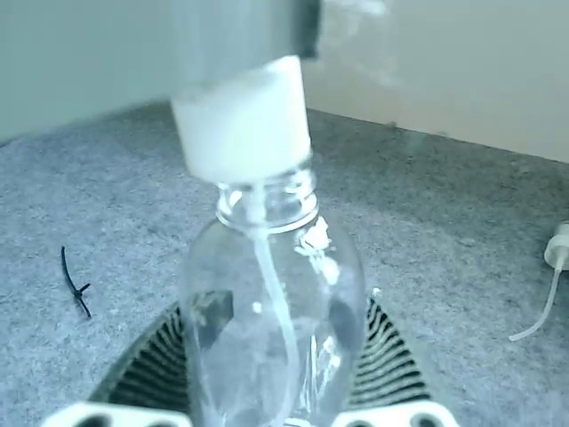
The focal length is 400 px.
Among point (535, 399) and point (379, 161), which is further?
point (379, 161)

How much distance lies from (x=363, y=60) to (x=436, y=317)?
0.341 meters

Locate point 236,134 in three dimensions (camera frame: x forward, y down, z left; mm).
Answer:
(66, -13, 10)

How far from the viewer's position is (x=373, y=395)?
8.5 centimetres

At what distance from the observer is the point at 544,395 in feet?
0.760

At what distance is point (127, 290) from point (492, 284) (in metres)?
0.285

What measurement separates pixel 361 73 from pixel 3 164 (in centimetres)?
49.0

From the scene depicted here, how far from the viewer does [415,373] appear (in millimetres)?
82

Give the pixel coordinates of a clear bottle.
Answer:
(276, 321)

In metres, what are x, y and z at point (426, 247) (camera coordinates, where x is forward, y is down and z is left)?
(0.335, 0.028, -0.109)

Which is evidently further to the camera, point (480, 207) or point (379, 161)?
point (379, 161)

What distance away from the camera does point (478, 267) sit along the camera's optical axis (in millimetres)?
313

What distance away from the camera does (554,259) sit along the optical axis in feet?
0.989

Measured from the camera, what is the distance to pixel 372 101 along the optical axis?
0.521 m

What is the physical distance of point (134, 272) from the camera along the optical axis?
1.126 ft

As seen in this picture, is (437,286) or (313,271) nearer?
(313,271)

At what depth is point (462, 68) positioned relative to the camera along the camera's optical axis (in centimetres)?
43.2

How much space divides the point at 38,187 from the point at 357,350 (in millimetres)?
504
